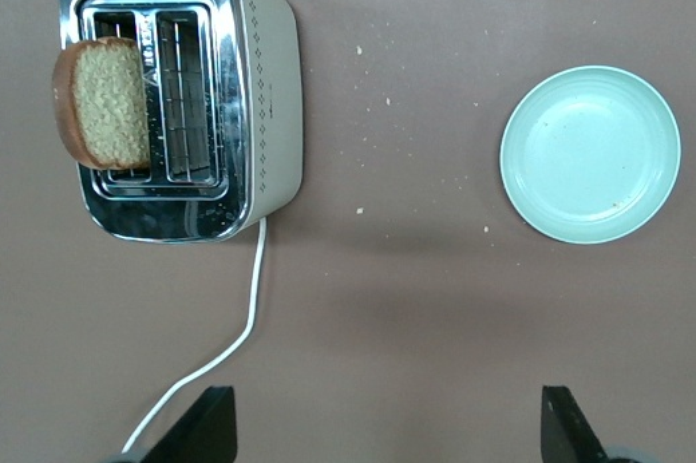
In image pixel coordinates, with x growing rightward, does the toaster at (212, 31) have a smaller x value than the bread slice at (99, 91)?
no
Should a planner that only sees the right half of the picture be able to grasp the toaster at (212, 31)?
no
